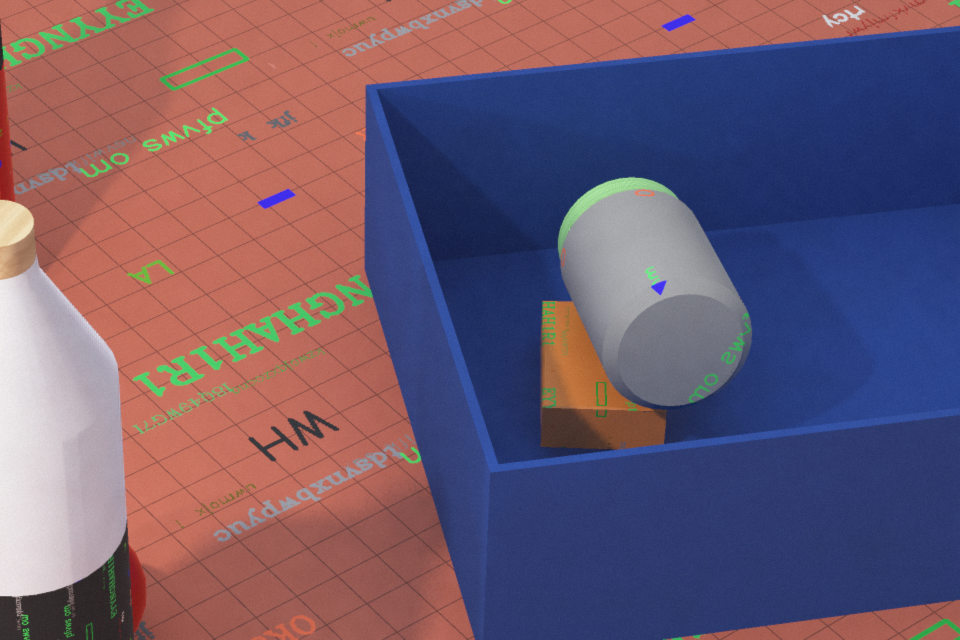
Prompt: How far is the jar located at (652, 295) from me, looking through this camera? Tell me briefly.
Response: The z-distance from the camera to the jar located at (652, 295) is 150 cm.

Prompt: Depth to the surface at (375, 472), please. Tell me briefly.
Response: The z-distance from the camera to the surface at (375, 472) is 156 cm.

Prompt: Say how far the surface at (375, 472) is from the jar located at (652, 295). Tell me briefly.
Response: Going straight from the surface at (375, 472) to the jar located at (652, 295) covers 17 cm.

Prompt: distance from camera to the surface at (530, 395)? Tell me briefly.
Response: Measured from the camera, the surface at (530, 395) is 161 cm away.

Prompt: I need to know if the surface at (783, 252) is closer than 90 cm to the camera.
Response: No

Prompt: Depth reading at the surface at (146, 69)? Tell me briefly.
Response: Relative to the camera, the surface at (146, 69) sits at a depth of 183 cm.

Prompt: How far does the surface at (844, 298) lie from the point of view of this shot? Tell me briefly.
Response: The surface at (844, 298) sits 168 cm from the camera.

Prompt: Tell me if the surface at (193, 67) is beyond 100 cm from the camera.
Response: Yes

